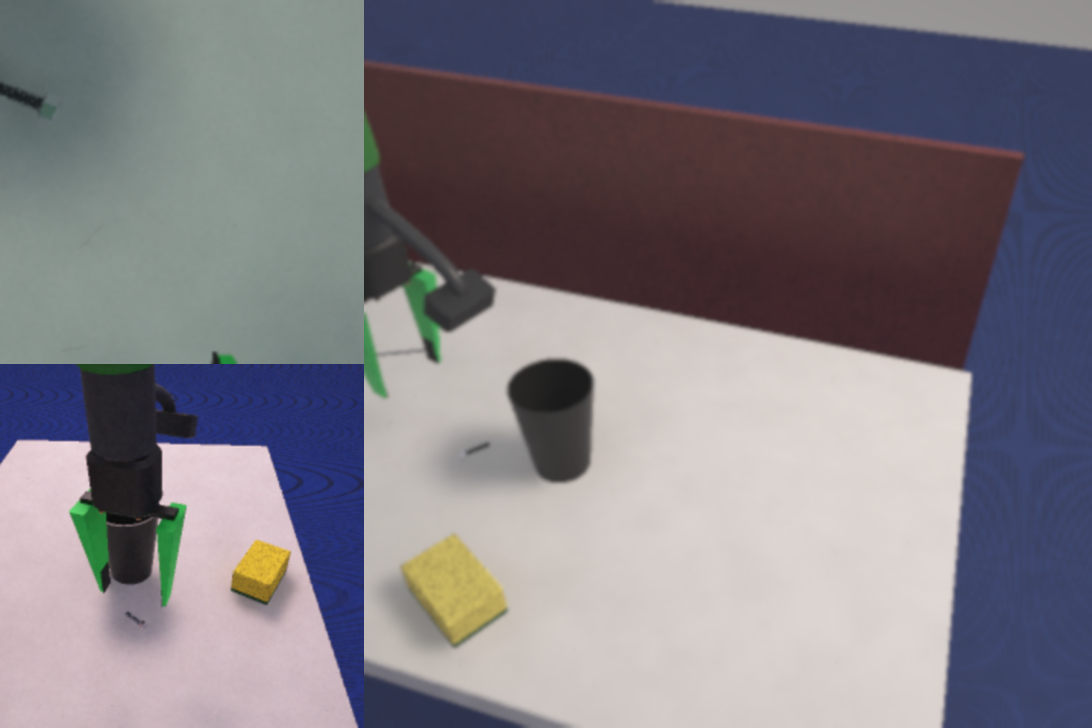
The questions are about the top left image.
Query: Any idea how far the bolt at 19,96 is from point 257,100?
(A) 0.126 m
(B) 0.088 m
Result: B
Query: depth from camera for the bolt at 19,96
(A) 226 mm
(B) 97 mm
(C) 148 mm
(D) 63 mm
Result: A
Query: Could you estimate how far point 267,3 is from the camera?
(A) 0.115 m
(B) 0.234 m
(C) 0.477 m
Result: B
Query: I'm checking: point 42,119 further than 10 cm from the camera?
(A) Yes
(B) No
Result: A
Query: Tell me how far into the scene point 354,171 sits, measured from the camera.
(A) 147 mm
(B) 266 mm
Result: B
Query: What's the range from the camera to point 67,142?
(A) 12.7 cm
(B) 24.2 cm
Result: B
